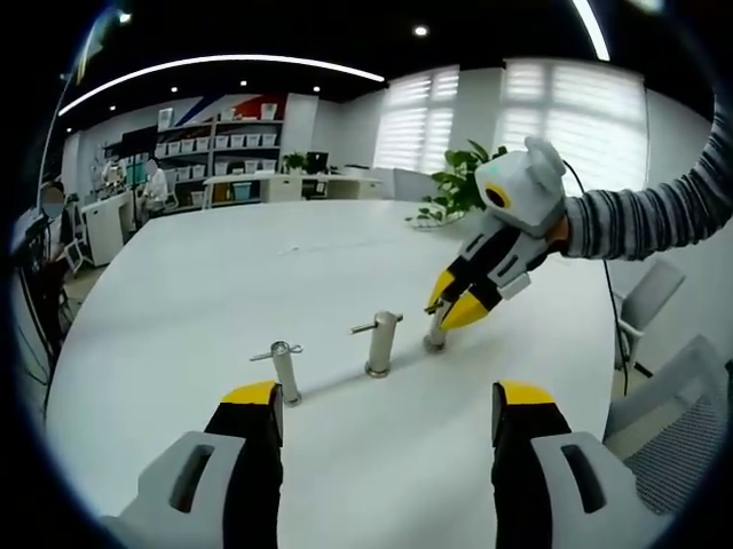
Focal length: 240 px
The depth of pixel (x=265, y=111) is 374.5 centimeters.
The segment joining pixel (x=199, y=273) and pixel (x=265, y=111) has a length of 533.6 centimeters.
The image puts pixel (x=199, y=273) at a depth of 33.9 centimeters.
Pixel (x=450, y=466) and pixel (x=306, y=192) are 416.9 centimeters apart.
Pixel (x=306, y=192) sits 375.7 centimeters from the camera.
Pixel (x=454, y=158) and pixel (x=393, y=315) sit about 83.7 centimeters from each other.
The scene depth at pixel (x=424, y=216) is 75.5 centimeters.
